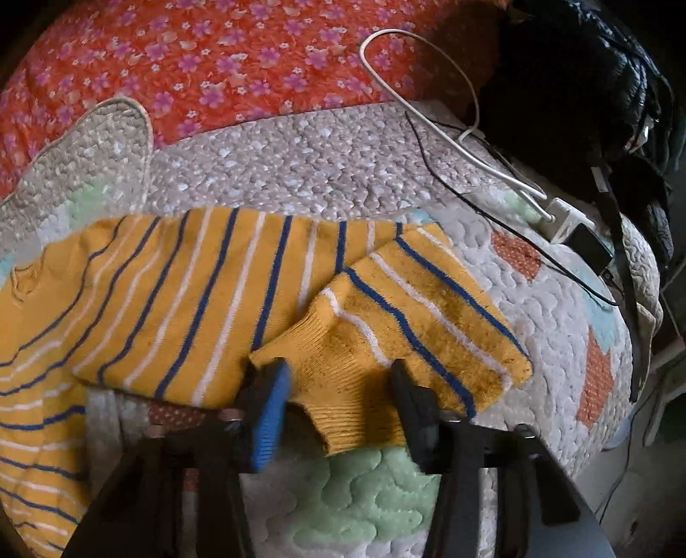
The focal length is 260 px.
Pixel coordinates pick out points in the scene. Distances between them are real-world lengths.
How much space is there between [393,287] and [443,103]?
0.490 meters

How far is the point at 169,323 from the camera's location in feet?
0.449

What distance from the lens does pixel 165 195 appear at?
0.211 m

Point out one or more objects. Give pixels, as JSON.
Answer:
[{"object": "white cable", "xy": [428, 98]}, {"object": "red flowered bedspread", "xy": [193, 56]}, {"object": "charger block", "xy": [561, 217]}]

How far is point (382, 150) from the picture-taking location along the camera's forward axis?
301mm

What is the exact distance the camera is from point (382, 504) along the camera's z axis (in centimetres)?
9.7

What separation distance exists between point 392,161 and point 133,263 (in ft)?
0.954

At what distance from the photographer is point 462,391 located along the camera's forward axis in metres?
0.110

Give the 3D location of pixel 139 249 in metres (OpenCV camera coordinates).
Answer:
(-0.161, -0.036, 0.165)

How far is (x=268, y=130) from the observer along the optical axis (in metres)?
0.288

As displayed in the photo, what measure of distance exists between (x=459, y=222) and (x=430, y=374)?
0.152 m

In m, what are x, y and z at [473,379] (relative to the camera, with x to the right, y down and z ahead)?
(0.065, 0.041, 0.112)

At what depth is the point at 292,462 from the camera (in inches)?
4.15

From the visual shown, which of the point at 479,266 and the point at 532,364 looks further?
the point at 479,266

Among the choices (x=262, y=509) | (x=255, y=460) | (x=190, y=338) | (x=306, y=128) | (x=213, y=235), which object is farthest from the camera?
(x=306, y=128)

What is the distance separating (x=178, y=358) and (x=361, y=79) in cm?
44.5

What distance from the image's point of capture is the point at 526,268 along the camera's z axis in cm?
18.8

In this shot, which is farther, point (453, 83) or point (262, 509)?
point (453, 83)
